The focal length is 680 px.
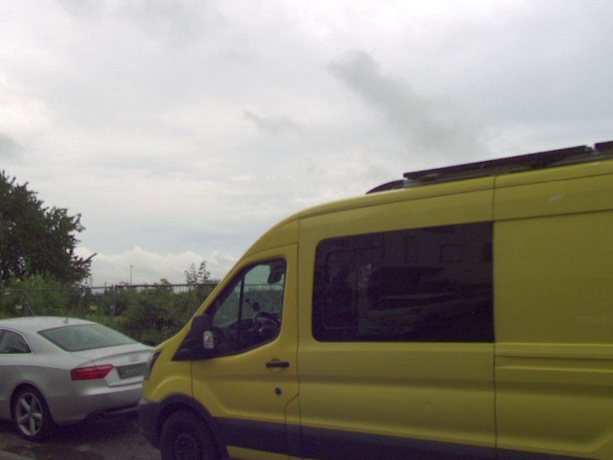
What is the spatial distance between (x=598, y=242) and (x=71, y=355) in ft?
18.8

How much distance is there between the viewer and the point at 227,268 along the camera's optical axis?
560 cm

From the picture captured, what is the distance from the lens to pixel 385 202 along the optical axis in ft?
15.5

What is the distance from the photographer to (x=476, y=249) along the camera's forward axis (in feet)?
14.1

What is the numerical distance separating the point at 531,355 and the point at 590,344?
317 mm

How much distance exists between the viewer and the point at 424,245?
4.62 metres

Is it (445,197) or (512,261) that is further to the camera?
(445,197)

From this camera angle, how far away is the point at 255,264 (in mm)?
5424

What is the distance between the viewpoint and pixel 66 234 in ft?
160

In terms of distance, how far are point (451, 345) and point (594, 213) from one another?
1098 mm

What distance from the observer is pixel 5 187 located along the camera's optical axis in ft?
155

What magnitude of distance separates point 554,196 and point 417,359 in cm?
127

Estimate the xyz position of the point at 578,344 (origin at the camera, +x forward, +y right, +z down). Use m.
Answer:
(3.93, 1.49, 0.62)

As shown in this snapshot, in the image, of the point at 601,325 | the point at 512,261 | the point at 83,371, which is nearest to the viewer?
the point at 601,325

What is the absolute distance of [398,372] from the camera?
4.52 meters

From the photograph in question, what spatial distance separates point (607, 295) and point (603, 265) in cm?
16

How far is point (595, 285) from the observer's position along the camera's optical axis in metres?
3.91

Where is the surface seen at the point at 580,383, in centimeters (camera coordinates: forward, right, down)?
(393, 151, 84)

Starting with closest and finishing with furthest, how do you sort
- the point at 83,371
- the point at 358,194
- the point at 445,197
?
the point at 445,197, the point at 358,194, the point at 83,371

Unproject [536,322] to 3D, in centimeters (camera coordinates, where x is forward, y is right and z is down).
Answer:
(408, 131, 53)

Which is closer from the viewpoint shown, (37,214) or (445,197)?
(445,197)

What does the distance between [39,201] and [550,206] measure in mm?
56809

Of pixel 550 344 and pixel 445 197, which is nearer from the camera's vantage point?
pixel 550 344
